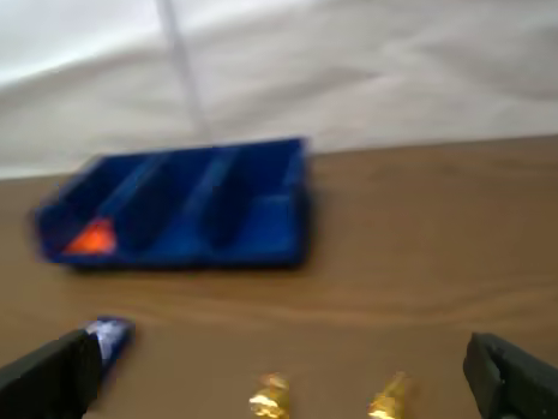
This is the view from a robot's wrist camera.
For this image, determine the depth of the surface at (51, 137). Roughly is fine.

68 cm.

So how far away from us is the surface at (355, 41) in this picture? Roughly is fine.

49 cm.

I want to know how far the surface at (378, 204) is from the camera. Roughly is fine.

49 cm.

